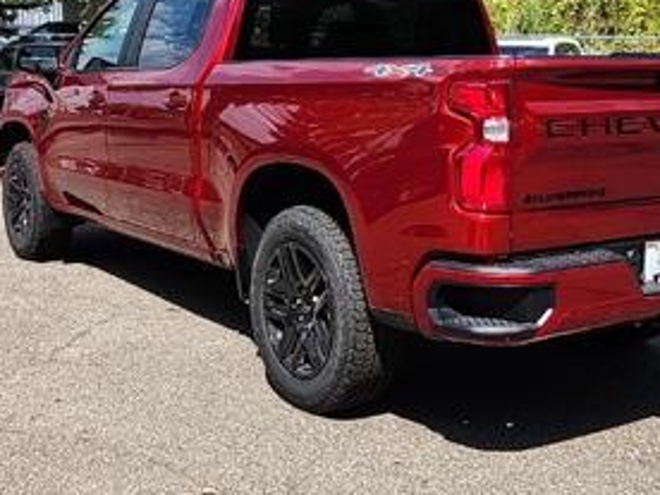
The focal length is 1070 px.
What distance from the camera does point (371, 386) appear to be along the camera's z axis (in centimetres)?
448

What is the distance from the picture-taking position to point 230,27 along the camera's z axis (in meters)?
5.32

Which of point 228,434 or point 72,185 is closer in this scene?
point 228,434

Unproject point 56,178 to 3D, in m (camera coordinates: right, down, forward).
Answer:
(-1.83, -0.47, 7.27)

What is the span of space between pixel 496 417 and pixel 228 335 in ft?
5.93

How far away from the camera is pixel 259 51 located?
17.8 ft

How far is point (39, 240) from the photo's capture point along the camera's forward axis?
767 centimetres

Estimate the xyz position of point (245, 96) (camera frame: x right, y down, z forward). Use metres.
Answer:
(-0.39, -0.70, 4.94)

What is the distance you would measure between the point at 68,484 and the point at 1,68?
16744 mm

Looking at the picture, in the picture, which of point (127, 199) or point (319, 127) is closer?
point (319, 127)

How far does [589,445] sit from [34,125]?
470cm

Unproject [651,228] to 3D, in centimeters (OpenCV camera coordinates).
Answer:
(127, -8, 420)

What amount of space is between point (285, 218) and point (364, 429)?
0.95m

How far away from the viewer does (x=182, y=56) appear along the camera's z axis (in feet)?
18.5

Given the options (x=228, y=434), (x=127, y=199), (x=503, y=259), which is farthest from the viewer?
(x=127, y=199)

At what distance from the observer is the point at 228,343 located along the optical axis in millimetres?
5792

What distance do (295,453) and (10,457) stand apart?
1086mm

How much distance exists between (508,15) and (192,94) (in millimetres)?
21565

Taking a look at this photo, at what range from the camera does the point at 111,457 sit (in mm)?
4257

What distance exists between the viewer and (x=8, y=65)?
64.2 ft

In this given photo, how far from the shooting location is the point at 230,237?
17.0ft

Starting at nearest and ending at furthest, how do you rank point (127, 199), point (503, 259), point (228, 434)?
point (503, 259), point (228, 434), point (127, 199)

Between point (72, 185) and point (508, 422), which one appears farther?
point (72, 185)
